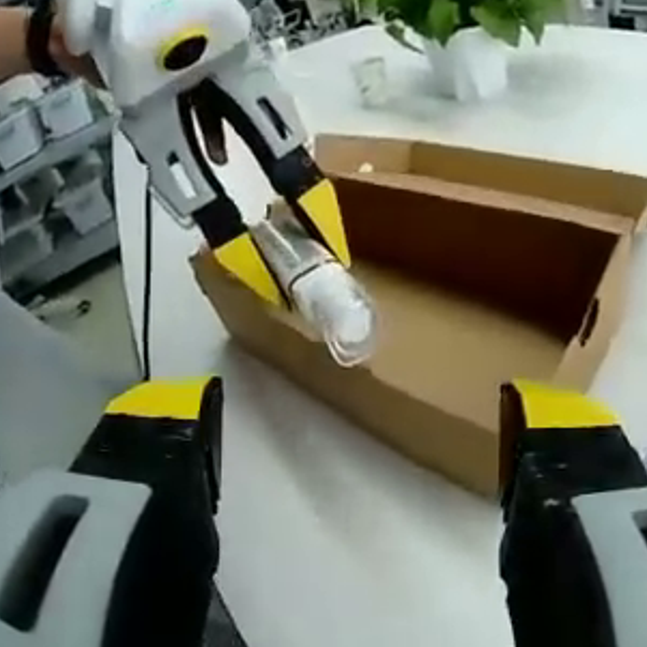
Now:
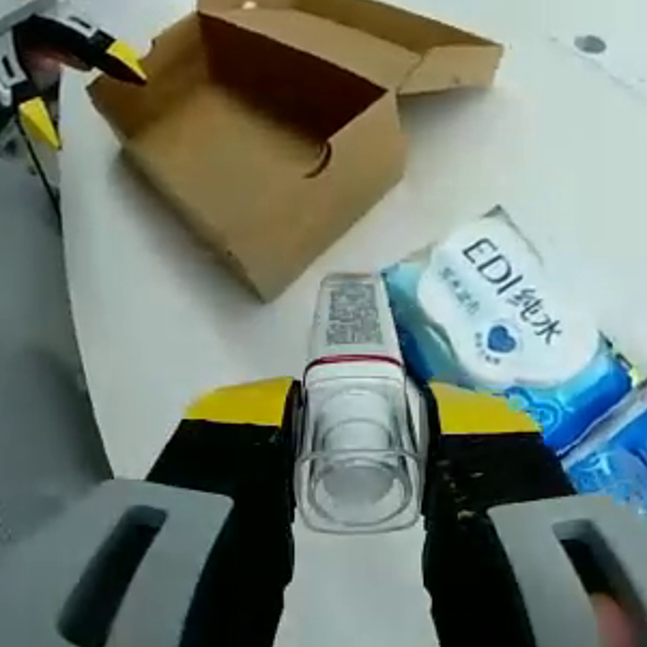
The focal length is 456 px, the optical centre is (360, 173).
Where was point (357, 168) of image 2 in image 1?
[605, 329]
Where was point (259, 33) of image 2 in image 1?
[424, 193]
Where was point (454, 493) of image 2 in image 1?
on the gripper
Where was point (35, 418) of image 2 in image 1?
out of view
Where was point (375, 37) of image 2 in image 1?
[517, 194]
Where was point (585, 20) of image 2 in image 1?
out of view
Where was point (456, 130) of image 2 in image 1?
[643, 274]
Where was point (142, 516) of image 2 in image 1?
on the gripper
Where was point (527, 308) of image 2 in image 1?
out of view
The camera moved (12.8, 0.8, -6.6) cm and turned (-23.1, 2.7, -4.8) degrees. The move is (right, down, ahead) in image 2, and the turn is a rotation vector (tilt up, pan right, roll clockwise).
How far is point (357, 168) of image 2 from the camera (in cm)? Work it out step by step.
Match in image 1: (605, 329)
Lens distortion: too large to triangulate
Estimated depth ~ 31.6 cm
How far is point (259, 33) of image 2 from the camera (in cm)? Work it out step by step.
Match in image 1: (424, 193)
Lens distortion: too large to triangulate
Estimated depth ~ 39.8 cm
